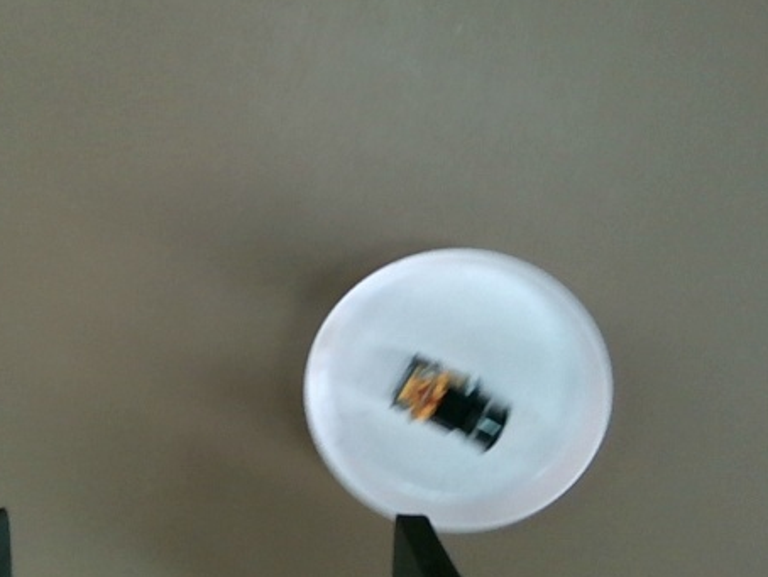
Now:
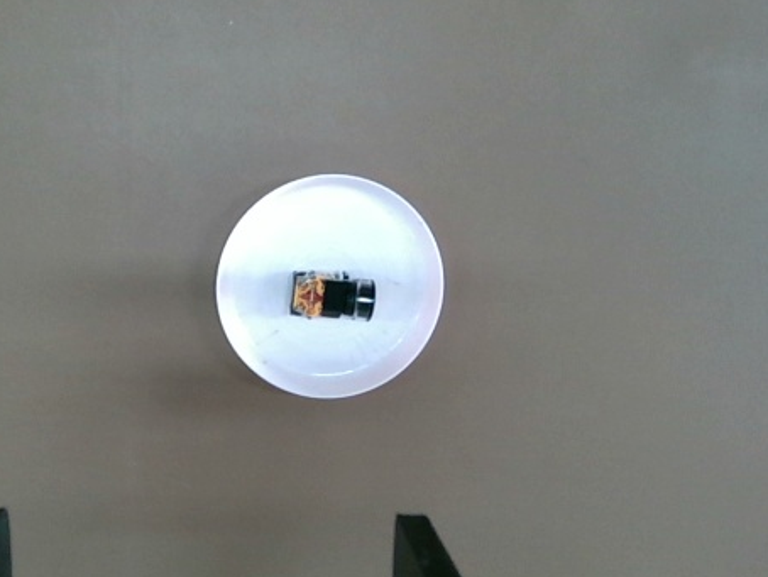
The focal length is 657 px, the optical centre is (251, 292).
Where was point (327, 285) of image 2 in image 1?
[449, 392]
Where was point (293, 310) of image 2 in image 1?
[397, 400]
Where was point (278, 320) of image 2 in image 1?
[374, 402]
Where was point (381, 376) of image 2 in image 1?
[472, 516]
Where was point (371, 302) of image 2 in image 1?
[497, 430]
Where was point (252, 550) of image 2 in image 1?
out of view
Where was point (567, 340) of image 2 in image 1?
[733, 575]
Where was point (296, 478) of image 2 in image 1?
out of view
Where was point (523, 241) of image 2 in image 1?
[727, 430]
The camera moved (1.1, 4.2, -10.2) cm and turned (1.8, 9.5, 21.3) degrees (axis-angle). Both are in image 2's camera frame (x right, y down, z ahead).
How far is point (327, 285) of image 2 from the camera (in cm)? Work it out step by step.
In image 1: (449, 392)
Lens distortion: small
Corrected for the turn = (449, 392) rotated by (-1.8, -9.5, -21.3) degrees = (363, 352)
Shift in y = 352 - 285 = 67 px
Pixels from centre = 352 - 292 = 60 px
Depth = (focal length · move down - pixels from centre · move ahead) / shift = (657 · 4.2 - 60 · (-10.2)) / 67 = (2759.4 - (-612)) / 67 = 3371.4 / 67 = 50.3 cm
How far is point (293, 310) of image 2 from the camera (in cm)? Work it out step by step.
In image 1: (397, 400)
Lens distortion: small
Corrected for the turn = (397, 400) rotated by (-1.8, -9.5, -21.3) degrees = (321, 378)
Shift in y = 378 - 310 = 68 px
Pixels from centre = 378 - 292 = 86 px
Depth = (focal length · move down - pixels from centre · move ahead) / shift = (657 · 4.2 - 86 · (-10.2)) / 68 = (2759.4 - (-877.2)) / 68 = 3636.6 / 68 = 53.5 cm
